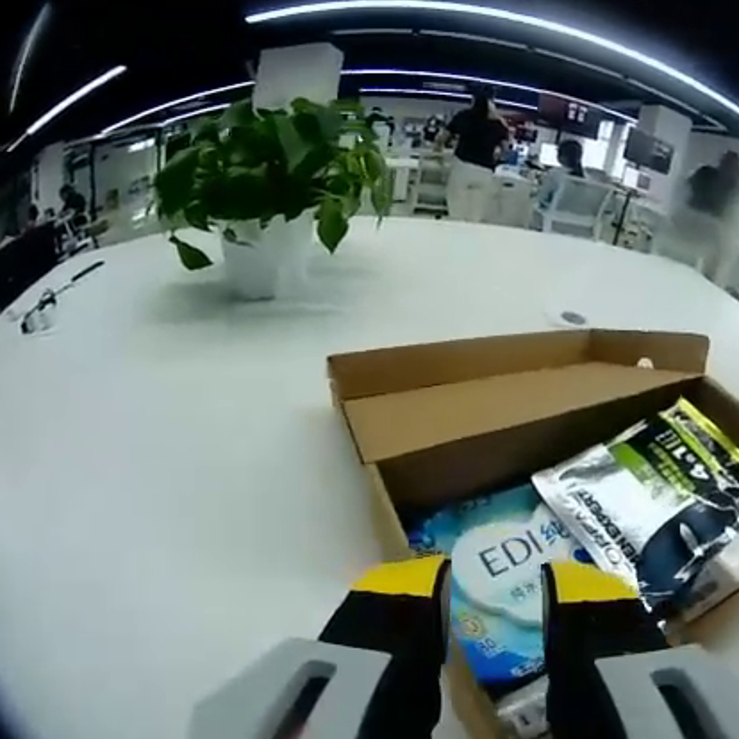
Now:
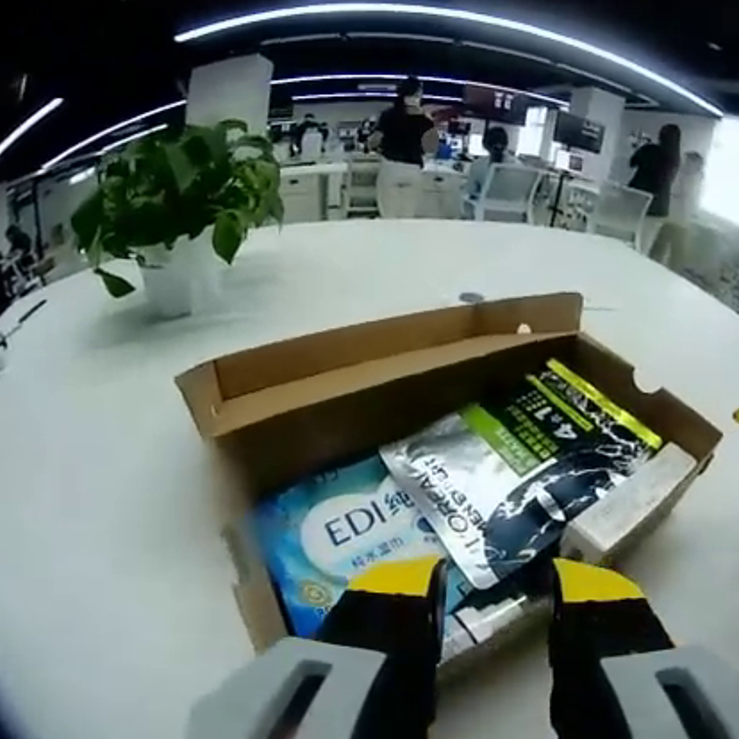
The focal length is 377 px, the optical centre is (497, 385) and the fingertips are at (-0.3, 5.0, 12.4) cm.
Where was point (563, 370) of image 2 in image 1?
[691, 410]
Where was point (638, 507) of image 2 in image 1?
out of view
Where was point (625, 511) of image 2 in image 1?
out of view
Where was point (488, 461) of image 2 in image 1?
[636, 496]
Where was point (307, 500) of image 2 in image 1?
[456, 527]
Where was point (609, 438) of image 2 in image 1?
[734, 480]
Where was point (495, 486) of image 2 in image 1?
[644, 521]
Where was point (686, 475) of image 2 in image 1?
out of view
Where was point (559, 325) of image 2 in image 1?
[686, 365]
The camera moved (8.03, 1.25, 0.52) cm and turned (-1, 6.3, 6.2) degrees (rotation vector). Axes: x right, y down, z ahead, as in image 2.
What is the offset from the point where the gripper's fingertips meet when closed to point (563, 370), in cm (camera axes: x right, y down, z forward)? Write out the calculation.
In image 1: (691, 410)
Lens distortion: too large to triangulate
Depth by eye ≈ 29.9 cm
Right of the camera = (x − centre x) × depth ÷ focal length = (563 − 497) × 29.9 ÷ 377 = 5.2 cm
Down from the camera = (y − centre y) × depth ÷ focal length = (370 − 385) × 29.9 ÷ 377 = -1.2 cm
From the fingertips = (right, down, depth) − fingertips = (5.2, -1.2, 29.9) − (-0.3, 5.0, 12.4) = (5.5, -6.2, 17.5) cm
Between the fingers? no
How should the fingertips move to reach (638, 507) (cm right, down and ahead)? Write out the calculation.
In image 1: out of view, so can't triangulate
Depth by eye ≈ 19.9 cm
Right of the camera ≈ 8.1 cm
Down from the camera ≈ 7.1 cm
From the fingertips = (right, down, depth) − fingertips = (8.1, 7.1, 19.9) − (-0.3, 5.0, 12.4) = (8.4, 2.1, 7.5) cm
Between the fingers? no
